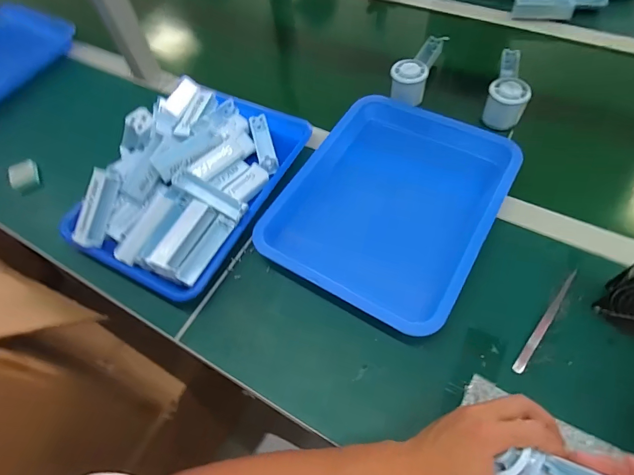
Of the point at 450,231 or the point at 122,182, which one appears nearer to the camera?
the point at 122,182

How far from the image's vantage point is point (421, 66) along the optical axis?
23.88 inches

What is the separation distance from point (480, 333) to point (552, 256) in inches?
5.65

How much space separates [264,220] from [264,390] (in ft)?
0.692

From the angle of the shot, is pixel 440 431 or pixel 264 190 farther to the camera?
pixel 264 190

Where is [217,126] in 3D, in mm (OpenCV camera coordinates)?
(-148, -165, 569)

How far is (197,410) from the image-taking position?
2.258 feet

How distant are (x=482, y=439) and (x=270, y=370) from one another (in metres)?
0.230

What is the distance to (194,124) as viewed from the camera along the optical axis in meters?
0.587

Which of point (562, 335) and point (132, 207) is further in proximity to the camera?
point (132, 207)

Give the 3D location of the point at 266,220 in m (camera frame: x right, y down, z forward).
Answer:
(-0.068, -0.022, 0.511)

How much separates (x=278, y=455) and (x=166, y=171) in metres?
0.377

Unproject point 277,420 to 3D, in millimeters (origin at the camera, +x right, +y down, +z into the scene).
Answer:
(-65, 297, 620)

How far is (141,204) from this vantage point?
542 mm

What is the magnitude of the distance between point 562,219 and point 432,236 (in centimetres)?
18.1

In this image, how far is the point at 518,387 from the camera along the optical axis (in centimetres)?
41.3

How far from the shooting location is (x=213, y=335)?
0.473 metres

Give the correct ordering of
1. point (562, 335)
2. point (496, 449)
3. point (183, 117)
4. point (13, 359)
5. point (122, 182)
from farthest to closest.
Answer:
point (183, 117), point (122, 182), point (562, 335), point (13, 359), point (496, 449)

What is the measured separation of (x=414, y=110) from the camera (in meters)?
0.601

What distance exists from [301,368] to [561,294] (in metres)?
0.315

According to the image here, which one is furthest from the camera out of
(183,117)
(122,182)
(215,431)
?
(215,431)

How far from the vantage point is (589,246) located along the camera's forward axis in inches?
19.53

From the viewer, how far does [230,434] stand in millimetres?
660
